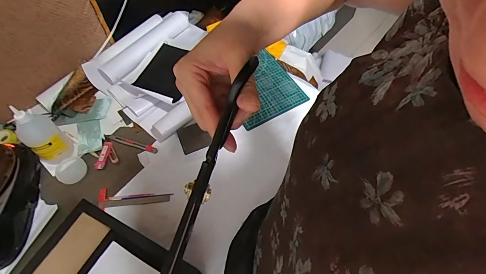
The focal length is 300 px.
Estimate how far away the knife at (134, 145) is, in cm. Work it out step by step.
Edge pixels: (105, 136), (157, 150)
Real size across the view: about 14.7 cm
Size in the image = sqrt((157 - 105)^2 + (150 - 136)^2) = 54 px
Distance = focal length * real size / size in the image = 300 * 14.7 / 54 = 81.7 cm
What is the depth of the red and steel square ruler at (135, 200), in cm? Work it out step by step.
Edge pixels: (98, 194), (169, 200)
Real size across the view: about 17.5 cm
Size in the image = sqrt((169 - 98)^2 + (200 - 194)^2) = 71 px
Distance = focal length * real size / size in the image = 300 * 17.5 / 71 = 73.9 cm
